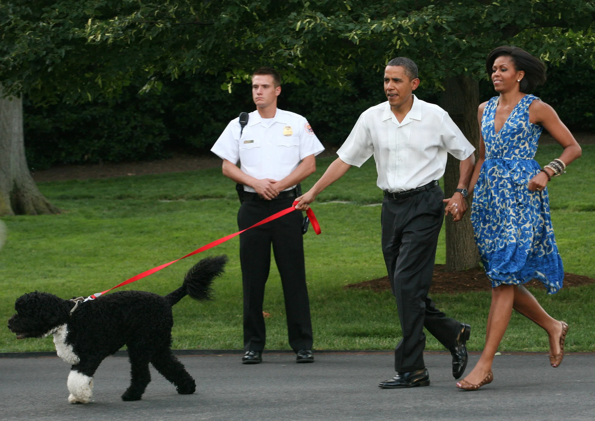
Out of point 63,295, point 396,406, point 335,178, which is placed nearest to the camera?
point 396,406

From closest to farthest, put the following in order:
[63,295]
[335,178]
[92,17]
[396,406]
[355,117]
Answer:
[396,406], [335,178], [92,17], [63,295], [355,117]

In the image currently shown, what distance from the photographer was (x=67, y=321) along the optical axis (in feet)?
30.4

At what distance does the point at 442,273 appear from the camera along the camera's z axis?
64.5 feet

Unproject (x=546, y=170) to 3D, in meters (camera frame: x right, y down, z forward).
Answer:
(1.52, -0.24, 9.73)

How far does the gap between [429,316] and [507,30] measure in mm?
5866

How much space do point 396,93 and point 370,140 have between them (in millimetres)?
670

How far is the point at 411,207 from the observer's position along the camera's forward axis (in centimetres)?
1016

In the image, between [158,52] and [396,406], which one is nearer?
[396,406]

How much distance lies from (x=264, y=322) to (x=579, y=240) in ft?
43.1

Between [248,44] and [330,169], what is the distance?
4876 mm

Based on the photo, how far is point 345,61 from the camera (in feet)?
61.6

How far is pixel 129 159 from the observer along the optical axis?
45.5 meters

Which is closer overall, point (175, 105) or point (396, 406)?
point (396, 406)

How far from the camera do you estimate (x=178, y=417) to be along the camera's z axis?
8.98 metres

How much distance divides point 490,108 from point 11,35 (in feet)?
24.0

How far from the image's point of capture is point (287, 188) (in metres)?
12.1

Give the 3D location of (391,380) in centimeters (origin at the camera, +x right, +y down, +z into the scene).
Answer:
(59, 106, 999)

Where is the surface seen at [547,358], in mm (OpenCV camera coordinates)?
(1830, 1081, 11703)

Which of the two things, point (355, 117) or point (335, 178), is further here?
point (355, 117)

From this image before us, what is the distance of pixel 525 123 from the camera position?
991cm

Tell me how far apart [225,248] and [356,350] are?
14.4 m

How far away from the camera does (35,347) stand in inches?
553
